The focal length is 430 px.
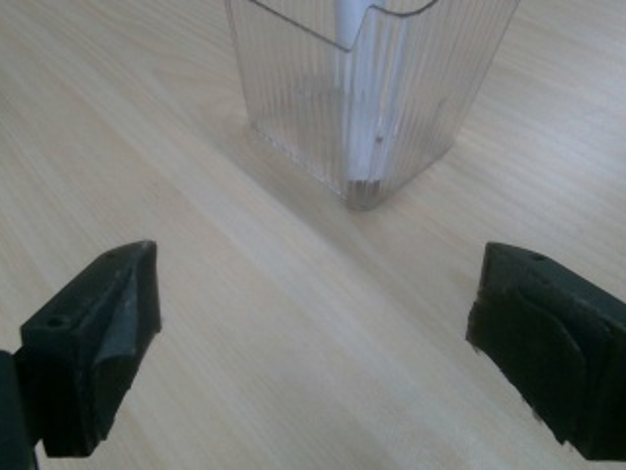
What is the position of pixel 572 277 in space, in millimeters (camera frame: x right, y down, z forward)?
(48, 8, 83)

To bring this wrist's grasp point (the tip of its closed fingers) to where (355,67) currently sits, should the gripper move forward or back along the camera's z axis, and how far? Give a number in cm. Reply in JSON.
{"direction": "forward", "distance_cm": 4.7}

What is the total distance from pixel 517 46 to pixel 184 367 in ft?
0.993

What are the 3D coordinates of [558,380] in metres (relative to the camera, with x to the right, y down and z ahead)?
(0.043, 0.026, 0.078)

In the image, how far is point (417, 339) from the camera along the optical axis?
0.606 ft

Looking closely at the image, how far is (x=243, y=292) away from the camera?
19.5cm

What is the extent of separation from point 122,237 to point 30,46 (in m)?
0.216

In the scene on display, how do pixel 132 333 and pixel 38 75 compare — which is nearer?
pixel 132 333

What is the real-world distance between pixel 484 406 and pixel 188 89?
24.7 centimetres

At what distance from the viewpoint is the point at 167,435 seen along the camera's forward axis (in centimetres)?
15.9

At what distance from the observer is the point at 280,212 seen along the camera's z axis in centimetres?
22.1

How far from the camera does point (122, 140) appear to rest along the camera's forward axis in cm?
25.1

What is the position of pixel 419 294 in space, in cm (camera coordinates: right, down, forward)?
(4.8, 2.7, 19.7)

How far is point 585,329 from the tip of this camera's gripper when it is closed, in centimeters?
6.1

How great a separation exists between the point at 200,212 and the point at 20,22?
0.268 meters

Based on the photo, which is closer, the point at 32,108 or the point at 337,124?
the point at 337,124

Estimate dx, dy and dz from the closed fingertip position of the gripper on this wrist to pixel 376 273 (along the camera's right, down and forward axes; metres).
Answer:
(0.030, 0.011, 0.090)

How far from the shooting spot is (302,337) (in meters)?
0.183

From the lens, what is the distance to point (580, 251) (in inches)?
8.35

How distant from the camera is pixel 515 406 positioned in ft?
0.559

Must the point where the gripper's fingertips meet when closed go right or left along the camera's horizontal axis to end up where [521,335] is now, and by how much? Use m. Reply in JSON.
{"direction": "right", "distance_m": 0.041}

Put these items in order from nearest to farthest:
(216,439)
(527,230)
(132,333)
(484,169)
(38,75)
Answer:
(132,333) < (216,439) < (527,230) < (484,169) < (38,75)

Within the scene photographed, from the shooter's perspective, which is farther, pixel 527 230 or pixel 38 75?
pixel 38 75

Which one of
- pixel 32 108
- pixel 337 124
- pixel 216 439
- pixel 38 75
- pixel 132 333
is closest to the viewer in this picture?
pixel 132 333

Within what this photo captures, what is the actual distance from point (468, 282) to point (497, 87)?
5.89 inches

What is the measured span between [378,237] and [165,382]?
118mm

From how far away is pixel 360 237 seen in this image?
213 mm
